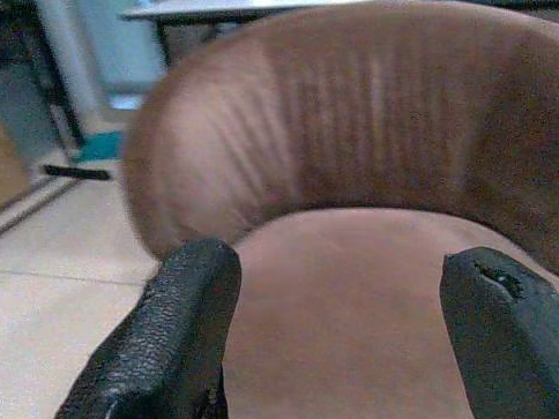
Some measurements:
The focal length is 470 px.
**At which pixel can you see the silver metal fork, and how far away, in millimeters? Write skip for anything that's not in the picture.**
skip

